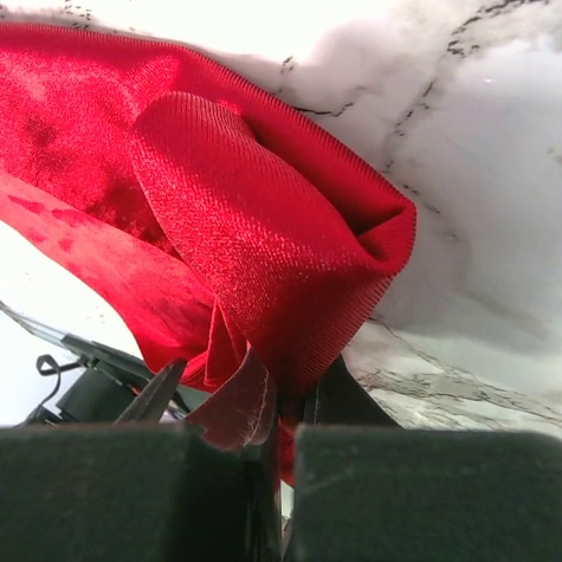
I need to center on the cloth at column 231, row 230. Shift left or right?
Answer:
left
